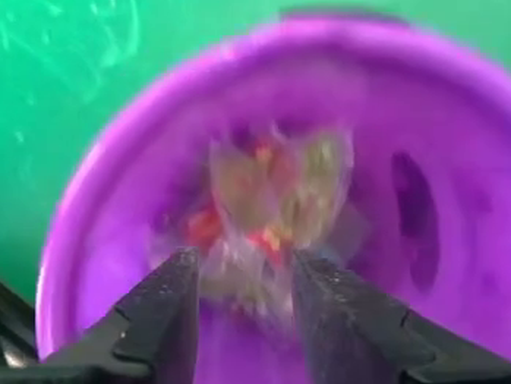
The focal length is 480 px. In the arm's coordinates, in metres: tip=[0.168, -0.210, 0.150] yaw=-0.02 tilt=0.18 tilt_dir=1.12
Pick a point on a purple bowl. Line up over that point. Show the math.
Purple bowl: at (478, 197)
Spot straight below the gripper: (201, 170)
Offset right in the image ≈ 0.091 m
Offset up in the image ≈ 0.005 m (as if seen from straight overhead; perspective puts the point's pixel below the landing spot)
Image right, in the arm's axes = (cos(yaw), sin(yaw)) = (cos(-0.02), sin(-0.02)) = (1.000, -0.020)
Image up, in the arm's axes = (-sin(yaw), cos(yaw)) = (0.020, 1.000)
Move = offset right × image right + offset up × image up = 0.091 × (1.000, -0.020) + 0.005 × (0.020, 1.000) = (0.091, 0.003) m
Target = tip + move = (0.168, -0.210) + (0.091, 0.003) = (0.259, -0.207) m
Length of the move = √(0.091² + 0.003²) = 0.091 m
Lined up already (within 0.02 m)? 0.091 ≥ 0.02, so no
